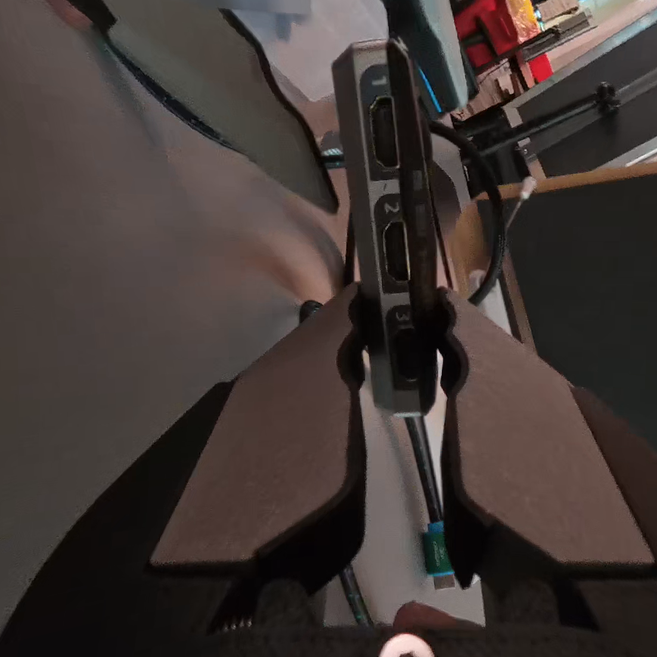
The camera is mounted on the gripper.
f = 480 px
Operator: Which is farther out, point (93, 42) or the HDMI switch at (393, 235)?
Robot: point (93, 42)
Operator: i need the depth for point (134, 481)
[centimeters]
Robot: 8.0 centimeters from the camera.
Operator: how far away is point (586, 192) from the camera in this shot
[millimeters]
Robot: It's about 314 millimeters away.
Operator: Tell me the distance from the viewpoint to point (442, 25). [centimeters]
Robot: I'd say 12.4 centimeters.
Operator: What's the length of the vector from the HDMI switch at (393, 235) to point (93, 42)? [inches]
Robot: roughly 7.6 inches
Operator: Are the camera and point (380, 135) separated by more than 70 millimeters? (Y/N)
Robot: Y
